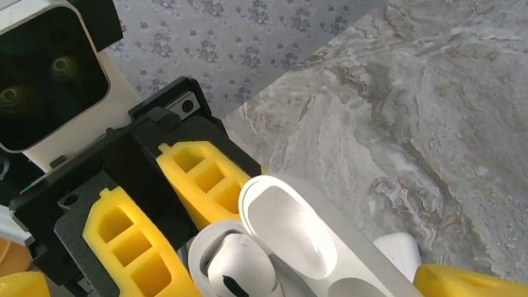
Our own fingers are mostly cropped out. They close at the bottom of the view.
Q1. What move do the gripper fingers need, in their own frame, to reach the white case near column 337, row 270? Use centimetres. Number only. Count right and up and forward as positive.
A1. [+2, +1, -1]

Q2. How far apart are the jaw tips and the white earbud near column 242, row 278? Use centimetres. Number only.
A2. 1

